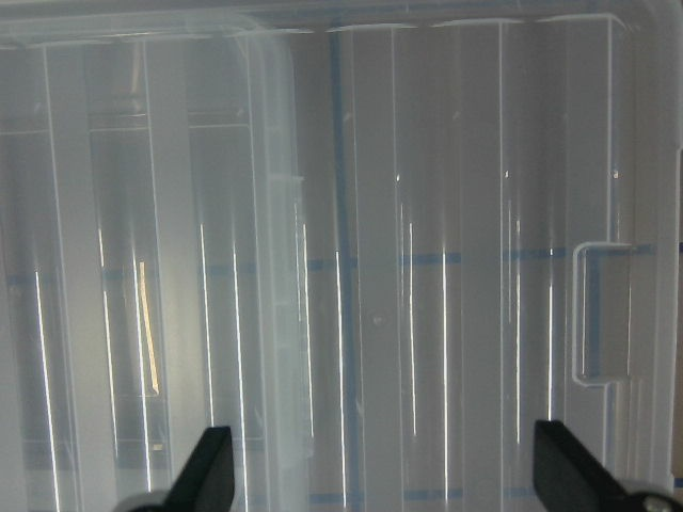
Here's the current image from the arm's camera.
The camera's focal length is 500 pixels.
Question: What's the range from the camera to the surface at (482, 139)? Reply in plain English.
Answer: The range from the camera to the surface at (482, 139) is 467 mm.

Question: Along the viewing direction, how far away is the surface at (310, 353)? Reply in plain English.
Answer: Looking through the camera, the surface at (310, 353) is about 489 mm away.

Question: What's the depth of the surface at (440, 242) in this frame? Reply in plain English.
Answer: Relative to the camera, the surface at (440, 242) sits at a depth of 477 mm.

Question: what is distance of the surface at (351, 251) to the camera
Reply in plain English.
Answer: The z-distance from the camera to the surface at (351, 251) is 479 mm.

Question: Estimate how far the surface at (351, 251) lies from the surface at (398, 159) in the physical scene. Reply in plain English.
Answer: The real-world distance between the surface at (398, 159) and the surface at (351, 251) is approximately 98 mm.

